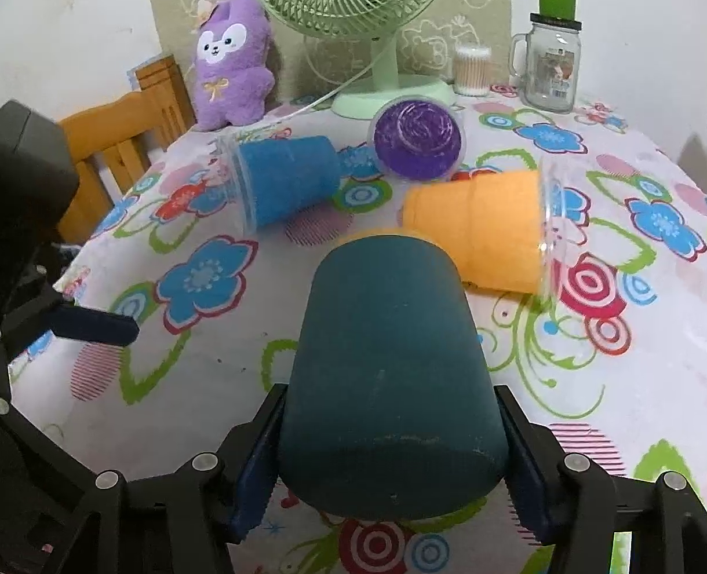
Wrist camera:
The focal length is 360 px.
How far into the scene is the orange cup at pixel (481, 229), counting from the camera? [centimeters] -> About 15.9 cm.
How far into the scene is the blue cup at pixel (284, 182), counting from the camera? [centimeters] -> About 24.0 cm.
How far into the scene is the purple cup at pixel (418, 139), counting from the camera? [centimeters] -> About 28.0 cm.
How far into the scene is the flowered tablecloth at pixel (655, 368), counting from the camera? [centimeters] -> About 13.9 cm.
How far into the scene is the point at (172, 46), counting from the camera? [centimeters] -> About 47.8 cm.
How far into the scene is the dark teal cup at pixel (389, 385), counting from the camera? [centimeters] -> About 8.3 cm.
